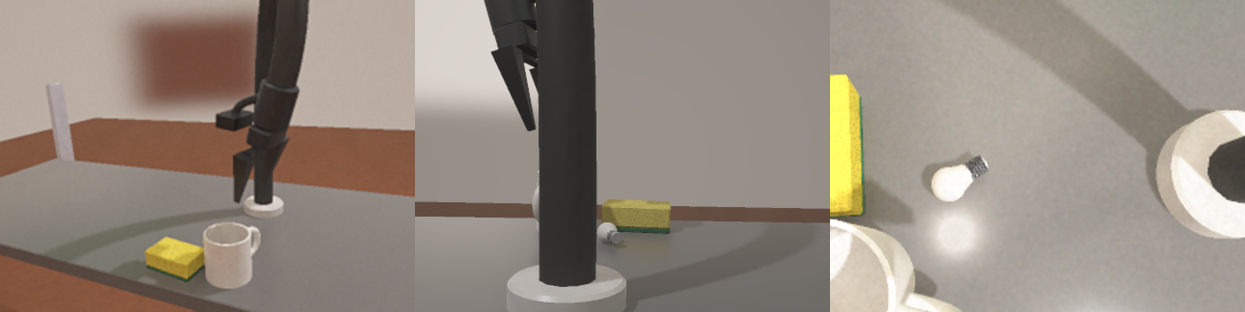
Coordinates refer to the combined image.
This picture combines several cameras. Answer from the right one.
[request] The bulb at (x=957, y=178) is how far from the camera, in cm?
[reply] 21.1 centimetres
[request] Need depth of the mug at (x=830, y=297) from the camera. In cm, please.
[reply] 18.2 centimetres
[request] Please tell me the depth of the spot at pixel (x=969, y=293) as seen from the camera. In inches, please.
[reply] 8.3 inches
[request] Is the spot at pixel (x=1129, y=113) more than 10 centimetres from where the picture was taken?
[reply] Yep
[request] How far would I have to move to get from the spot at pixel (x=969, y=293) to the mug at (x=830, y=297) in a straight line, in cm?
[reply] 9.6 centimetres
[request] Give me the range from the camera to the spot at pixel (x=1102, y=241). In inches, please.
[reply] 9.7 inches
